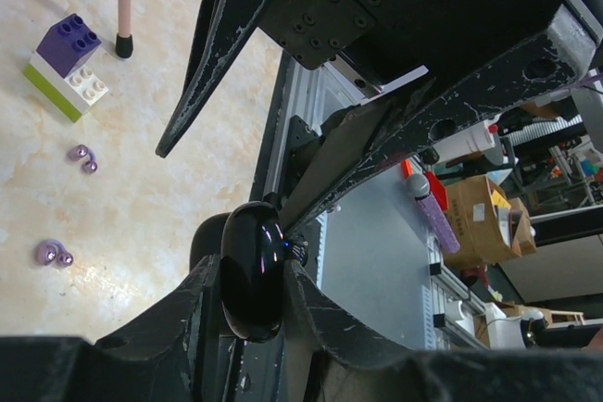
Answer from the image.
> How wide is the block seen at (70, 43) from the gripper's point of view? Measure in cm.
About 5 cm
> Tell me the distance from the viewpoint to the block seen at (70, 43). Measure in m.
About 0.34 m
